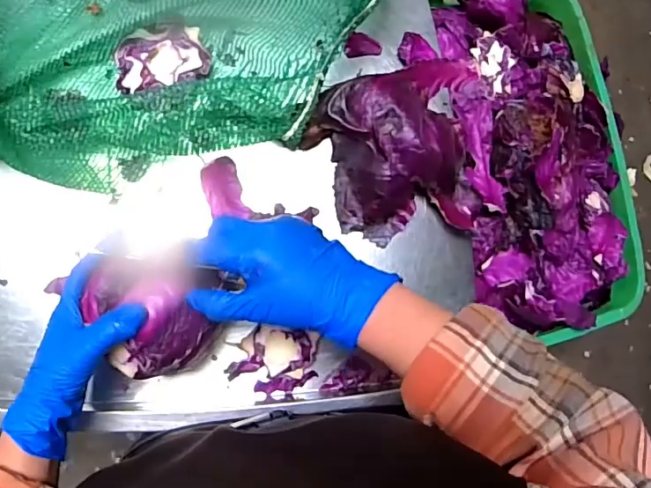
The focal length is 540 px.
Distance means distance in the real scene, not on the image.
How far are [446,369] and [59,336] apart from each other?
277mm

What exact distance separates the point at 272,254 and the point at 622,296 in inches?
27.39

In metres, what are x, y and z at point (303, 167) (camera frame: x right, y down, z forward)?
(-0.020, -0.071, 0.502)

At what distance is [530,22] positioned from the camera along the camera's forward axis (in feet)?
2.68

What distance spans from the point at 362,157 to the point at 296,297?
0.20 metres

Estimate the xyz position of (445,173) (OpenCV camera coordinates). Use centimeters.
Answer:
(11.5, -6.4, 50.5)

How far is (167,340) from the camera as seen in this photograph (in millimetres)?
384

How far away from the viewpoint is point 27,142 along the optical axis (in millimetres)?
413

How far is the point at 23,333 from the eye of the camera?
1.541 ft

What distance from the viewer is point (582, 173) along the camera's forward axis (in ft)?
2.53

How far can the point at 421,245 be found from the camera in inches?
20.74

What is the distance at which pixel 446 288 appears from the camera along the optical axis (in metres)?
0.52

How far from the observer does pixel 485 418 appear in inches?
12.87

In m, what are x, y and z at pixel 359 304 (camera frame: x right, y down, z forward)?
(0.023, 0.040, 0.359)

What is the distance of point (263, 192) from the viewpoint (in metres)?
0.49
